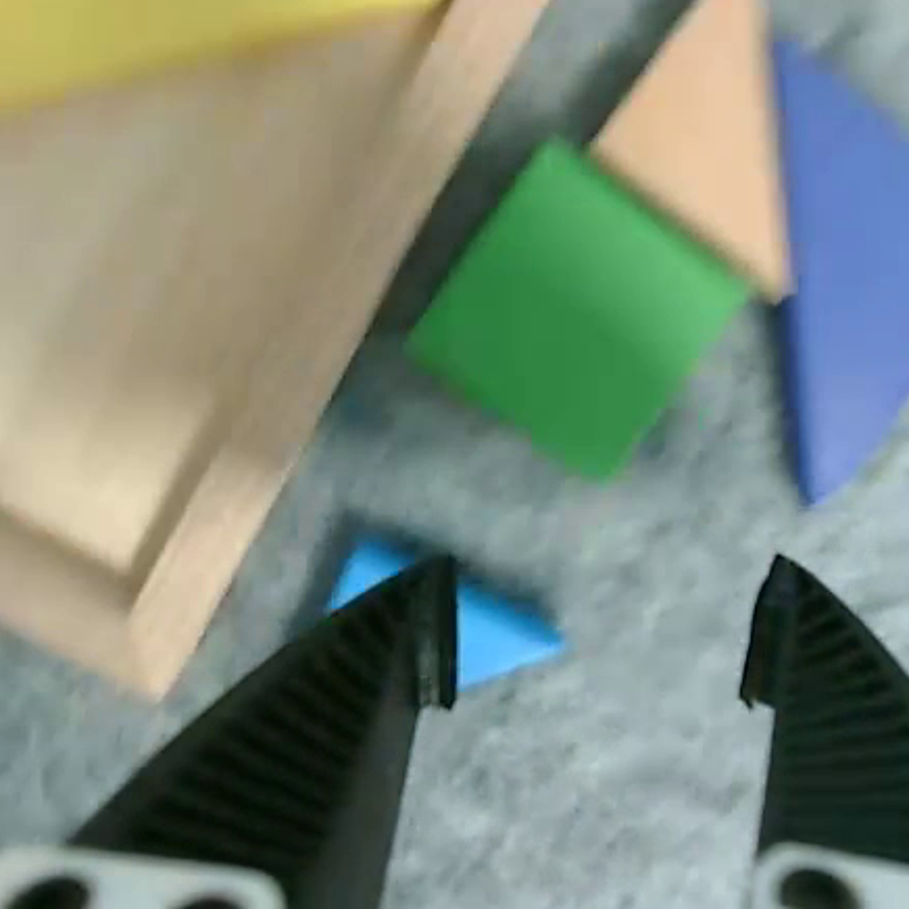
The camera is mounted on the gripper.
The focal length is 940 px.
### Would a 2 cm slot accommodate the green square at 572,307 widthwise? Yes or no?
No.

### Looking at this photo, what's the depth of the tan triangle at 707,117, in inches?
Depth: 5.1 in.

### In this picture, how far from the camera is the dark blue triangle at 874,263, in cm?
The depth is 13.2 cm.

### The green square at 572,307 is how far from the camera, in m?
0.133 m or so.

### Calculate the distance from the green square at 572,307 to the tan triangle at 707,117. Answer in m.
roughly 0.032 m

